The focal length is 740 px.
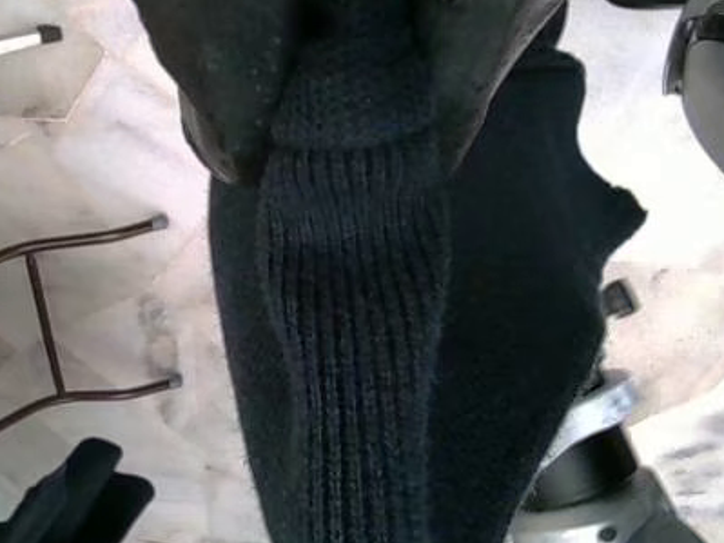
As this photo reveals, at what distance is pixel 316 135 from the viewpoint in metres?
0.062

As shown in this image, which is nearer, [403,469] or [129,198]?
[403,469]

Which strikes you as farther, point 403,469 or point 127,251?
point 127,251

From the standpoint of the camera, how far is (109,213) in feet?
3.468

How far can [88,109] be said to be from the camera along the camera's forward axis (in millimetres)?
943

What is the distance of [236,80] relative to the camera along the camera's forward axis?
6.4cm

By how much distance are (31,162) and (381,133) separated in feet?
3.550

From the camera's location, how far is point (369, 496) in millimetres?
67

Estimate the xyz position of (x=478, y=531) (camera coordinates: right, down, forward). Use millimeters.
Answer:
(14, 32, 98)

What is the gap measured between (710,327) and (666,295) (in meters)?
0.070

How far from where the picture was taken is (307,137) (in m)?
0.063

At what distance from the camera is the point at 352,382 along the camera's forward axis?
67 mm

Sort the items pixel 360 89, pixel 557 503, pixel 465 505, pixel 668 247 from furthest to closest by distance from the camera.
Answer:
pixel 668 247 → pixel 557 503 → pixel 465 505 → pixel 360 89

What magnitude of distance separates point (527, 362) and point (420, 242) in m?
0.063

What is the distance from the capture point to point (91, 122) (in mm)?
955

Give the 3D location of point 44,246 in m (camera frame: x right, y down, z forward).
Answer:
(-0.459, -0.035, 1.025)

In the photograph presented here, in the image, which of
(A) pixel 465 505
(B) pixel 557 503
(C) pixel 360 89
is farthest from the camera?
(B) pixel 557 503

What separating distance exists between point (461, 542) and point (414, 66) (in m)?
0.060

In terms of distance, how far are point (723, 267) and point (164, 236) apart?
0.706m

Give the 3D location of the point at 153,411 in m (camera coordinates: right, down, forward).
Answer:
(-0.275, 0.184, 0.965)

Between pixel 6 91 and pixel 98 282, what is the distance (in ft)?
0.980

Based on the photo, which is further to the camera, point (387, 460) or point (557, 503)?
point (557, 503)

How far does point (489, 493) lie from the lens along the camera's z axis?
102 millimetres
